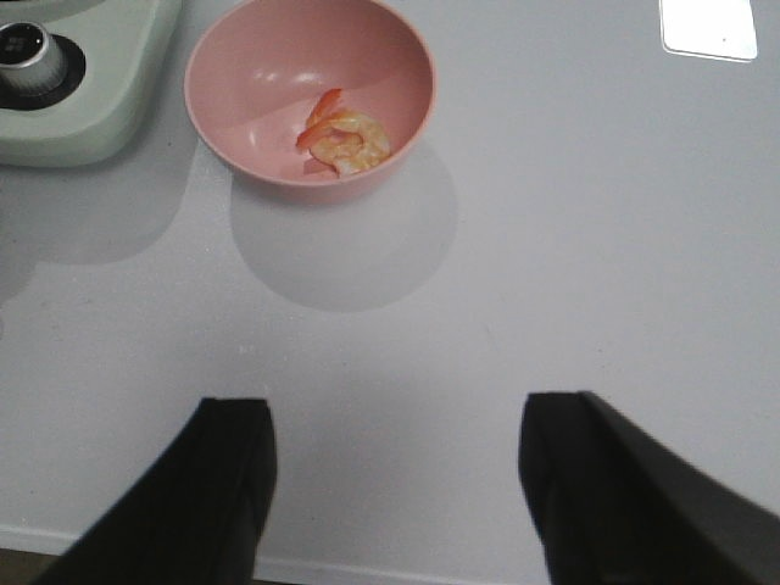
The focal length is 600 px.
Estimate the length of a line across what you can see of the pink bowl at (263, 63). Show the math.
True size ≈ 12.9 cm
Edges: (185, 101), (434, 101)
Apparent size = 434 − 185 = 249 px
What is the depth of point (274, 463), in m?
0.109
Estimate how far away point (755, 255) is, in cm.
35.8
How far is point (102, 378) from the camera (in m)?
0.315
